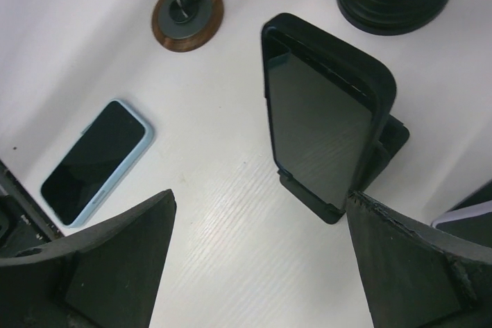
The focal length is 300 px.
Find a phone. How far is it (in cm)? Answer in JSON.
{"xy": [114, 141], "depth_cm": 34.1}
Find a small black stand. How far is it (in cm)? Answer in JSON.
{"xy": [386, 15], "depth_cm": 29.2}
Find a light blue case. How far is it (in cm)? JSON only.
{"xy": [128, 161], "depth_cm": 33.4}
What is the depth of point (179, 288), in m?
0.304
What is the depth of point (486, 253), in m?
0.072
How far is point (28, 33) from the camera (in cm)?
42.1
